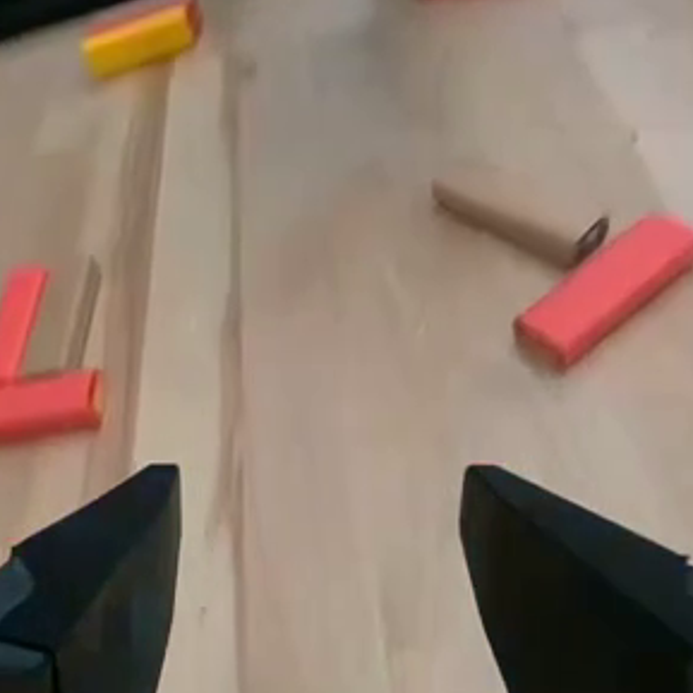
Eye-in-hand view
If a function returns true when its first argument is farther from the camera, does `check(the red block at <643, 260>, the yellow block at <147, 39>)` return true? no
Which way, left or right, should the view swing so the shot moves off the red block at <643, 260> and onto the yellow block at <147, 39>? left
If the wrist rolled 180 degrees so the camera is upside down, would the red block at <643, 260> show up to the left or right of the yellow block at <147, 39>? left
